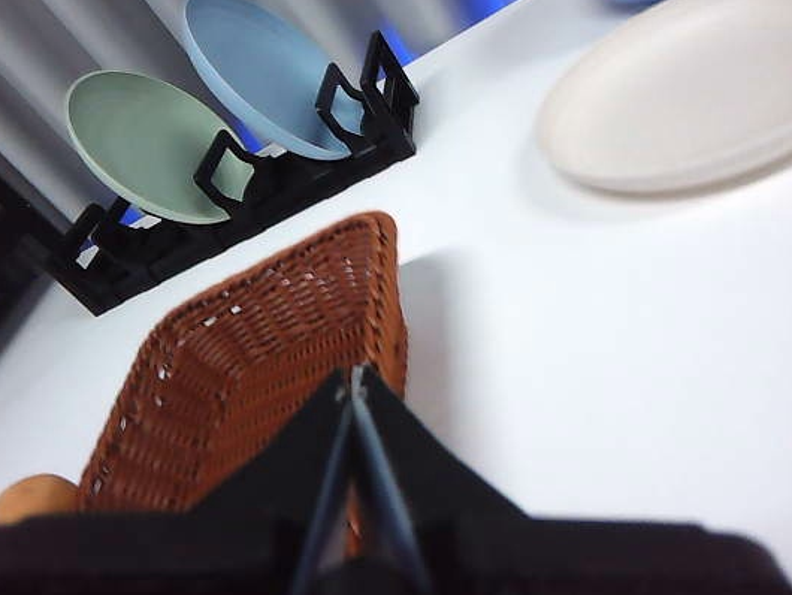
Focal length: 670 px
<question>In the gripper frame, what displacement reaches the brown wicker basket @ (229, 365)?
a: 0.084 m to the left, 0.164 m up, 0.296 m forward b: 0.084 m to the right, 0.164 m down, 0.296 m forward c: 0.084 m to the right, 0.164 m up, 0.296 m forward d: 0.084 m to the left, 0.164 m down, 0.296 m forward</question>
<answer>d</answer>
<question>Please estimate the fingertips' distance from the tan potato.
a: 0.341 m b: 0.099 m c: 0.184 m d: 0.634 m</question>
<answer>a</answer>
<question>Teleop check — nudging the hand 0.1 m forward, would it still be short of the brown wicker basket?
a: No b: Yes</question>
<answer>b</answer>
